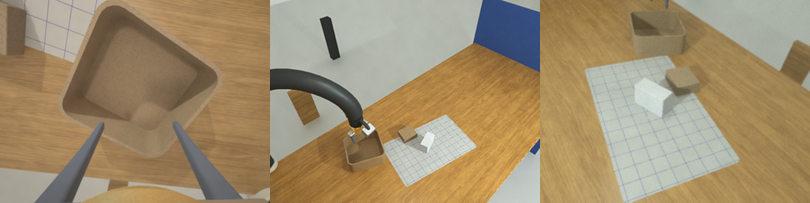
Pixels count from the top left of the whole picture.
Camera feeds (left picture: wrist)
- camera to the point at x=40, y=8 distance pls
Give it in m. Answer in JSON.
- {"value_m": 0.210}
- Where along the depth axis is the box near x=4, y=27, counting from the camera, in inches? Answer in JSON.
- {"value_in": 7.6}
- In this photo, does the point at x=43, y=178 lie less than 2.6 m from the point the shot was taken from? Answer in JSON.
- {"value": true}
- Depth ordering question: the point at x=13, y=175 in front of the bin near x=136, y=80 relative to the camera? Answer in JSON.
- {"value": false}
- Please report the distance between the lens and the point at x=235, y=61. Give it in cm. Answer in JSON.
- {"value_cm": 22.5}
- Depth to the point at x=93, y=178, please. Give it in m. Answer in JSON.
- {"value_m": 1.443}
